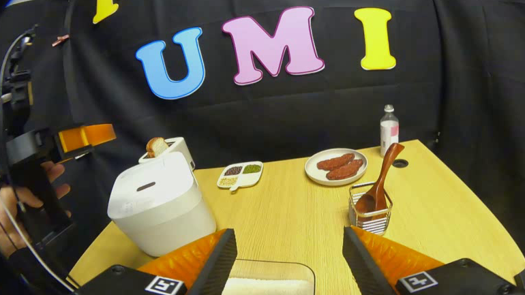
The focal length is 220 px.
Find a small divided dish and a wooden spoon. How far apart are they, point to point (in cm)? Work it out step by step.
Small divided dish: pixel (241, 174), depth ≈ 75.4 cm
Wooden spoon: pixel (382, 176), depth ≈ 41.5 cm
Offset in the image plane ≈ 36.8 cm
Depth offset = 75.4 - 41.5 = 33.9 cm
Distance = √(offset in the image plane² + depth offset²) = √(36.8² + 33.9²) = 50.0 cm
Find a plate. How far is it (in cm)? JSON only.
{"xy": [336, 167], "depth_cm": 68.4}
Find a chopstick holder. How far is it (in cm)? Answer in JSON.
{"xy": [371, 210], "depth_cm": 40.4}
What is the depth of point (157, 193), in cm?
39.0
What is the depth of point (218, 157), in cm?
92.3
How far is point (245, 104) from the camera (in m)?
0.84
